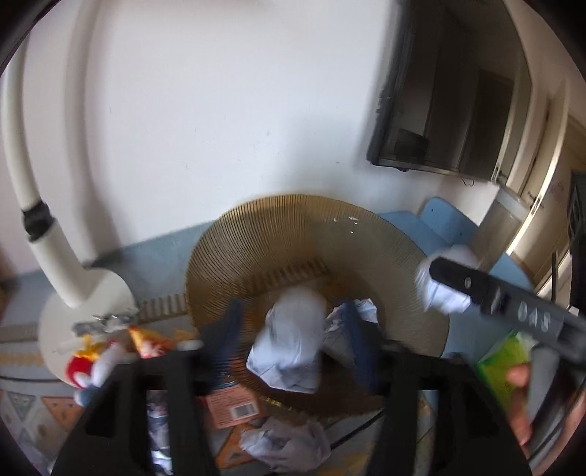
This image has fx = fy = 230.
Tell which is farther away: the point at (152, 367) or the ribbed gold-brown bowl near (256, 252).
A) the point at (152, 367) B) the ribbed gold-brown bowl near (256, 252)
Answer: B
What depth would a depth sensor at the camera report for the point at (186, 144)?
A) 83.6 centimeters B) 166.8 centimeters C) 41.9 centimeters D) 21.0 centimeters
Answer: D
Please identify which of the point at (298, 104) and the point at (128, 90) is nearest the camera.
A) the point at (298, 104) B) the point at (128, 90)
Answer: B
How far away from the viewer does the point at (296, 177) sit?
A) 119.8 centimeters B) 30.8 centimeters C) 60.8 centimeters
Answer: B
